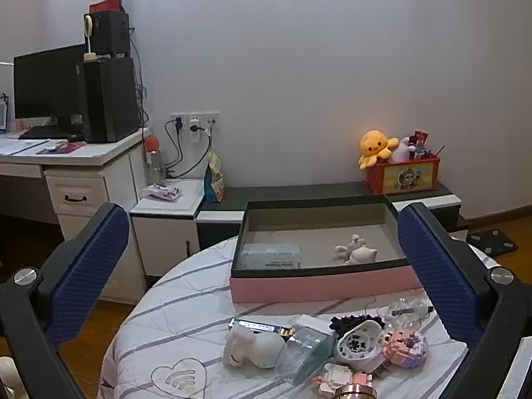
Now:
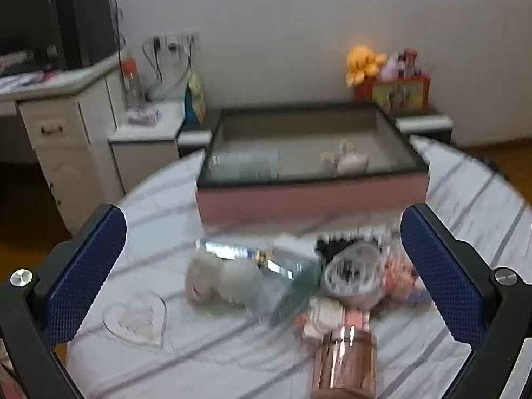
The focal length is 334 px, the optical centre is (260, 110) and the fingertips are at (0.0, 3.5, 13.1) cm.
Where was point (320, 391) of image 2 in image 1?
out of view
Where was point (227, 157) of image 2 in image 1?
[255, 248]
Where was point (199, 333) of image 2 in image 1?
[235, 390]
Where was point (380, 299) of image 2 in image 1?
[381, 363]
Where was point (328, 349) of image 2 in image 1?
out of view
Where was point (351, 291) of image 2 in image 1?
[358, 357]
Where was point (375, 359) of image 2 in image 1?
out of view
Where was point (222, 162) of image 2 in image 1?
[251, 253]
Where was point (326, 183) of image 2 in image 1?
[339, 270]
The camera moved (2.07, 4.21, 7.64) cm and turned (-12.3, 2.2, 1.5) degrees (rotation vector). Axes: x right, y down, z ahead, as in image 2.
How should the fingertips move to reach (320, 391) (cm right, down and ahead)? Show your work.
Match in image 1: out of view, so can't triangulate
Estimated depth ~ 15.3 cm
Right of the camera ~ 3.8 cm
Down from the camera ~ 17.8 cm
From the fingertips = (right, down, depth) - fingertips = (3.8, 17.8, 15.3) - (0.0, 3.5, 13.1) = (3.8, 14.3, 2.2) cm
Between the fingers? no
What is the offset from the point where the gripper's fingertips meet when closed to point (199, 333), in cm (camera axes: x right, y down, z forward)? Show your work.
Match in image 1: (235, 390)
Lens distortion: too large to triangulate
Estimated depth ~ 22.7 cm
Right of the camera ~ -5.0 cm
Down from the camera ~ 18.4 cm
From the fingertips = (right, down, depth) - fingertips = (-5.0, 18.4, 22.7) - (0.0, 3.5, 13.1) = (-5.0, 14.9, 9.6) cm
Between the fingers? no
